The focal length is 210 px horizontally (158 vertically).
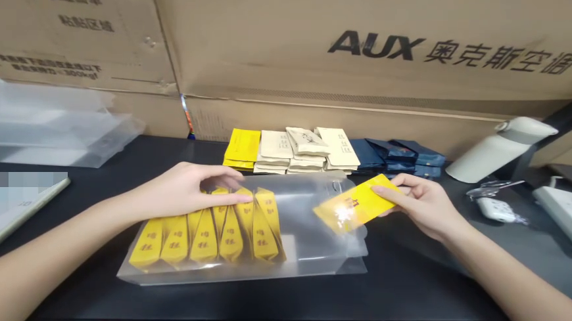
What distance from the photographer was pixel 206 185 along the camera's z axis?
0.274 m

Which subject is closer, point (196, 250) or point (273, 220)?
point (196, 250)

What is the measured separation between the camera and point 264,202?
0.255 meters

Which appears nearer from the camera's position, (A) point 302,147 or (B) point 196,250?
(B) point 196,250

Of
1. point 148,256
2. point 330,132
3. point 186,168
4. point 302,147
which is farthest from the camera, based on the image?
point 330,132

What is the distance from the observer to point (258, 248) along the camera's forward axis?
0.201 m

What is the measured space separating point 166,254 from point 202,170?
117 mm

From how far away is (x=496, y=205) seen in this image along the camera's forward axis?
0.363m

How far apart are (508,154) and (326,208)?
0.385 metres

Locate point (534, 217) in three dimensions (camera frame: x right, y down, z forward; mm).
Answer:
(468, 143, 384)

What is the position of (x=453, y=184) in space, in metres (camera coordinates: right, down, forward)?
(0.374, 0.073, 0.461)

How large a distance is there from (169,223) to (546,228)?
610 mm

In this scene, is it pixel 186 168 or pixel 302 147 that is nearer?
pixel 186 168

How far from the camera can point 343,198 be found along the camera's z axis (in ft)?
0.897

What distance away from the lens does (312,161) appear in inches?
13.55

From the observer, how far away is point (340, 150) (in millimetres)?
378

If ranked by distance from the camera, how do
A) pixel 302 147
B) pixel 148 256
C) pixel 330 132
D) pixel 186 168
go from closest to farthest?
pixel 148 256, pixel 186 168, pixel 302 147, pixel 330 132

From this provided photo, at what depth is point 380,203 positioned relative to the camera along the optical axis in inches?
10.87

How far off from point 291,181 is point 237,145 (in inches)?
6.70

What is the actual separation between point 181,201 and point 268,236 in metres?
0.107

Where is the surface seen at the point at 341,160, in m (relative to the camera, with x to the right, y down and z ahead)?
(0.096, 0.001, 0.359)

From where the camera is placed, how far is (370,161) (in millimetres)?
386

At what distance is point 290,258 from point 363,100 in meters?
0.360
